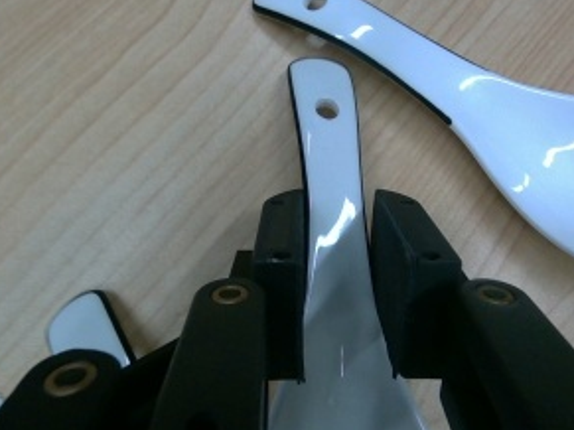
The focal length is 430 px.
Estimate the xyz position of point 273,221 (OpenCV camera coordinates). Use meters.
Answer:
(-0.003, 0.001, 0.085)

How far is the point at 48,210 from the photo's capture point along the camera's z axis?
11.9 cm

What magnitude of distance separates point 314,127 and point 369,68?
39mm

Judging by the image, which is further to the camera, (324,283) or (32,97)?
(32,97)

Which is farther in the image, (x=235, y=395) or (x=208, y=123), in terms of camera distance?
(x=208, y=123)

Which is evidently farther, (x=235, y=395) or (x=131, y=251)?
(x=131, y=251)

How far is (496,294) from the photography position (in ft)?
0.23

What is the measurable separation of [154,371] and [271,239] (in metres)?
0.03

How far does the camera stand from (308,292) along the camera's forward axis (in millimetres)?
90

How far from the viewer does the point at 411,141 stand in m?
0.12

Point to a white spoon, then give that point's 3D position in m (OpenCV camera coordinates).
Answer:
(328, 174), at (0.009, -0.009, 0.094)

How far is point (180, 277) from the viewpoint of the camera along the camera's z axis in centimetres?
11.4

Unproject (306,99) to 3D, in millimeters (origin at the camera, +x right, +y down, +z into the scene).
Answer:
(5, -27, 98)

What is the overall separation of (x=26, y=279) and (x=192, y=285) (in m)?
0.04

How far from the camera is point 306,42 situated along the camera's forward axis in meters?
0.12

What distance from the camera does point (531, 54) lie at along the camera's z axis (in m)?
0.12

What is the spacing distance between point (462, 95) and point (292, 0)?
5.4cm

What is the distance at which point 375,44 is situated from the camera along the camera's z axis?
0.11 meters
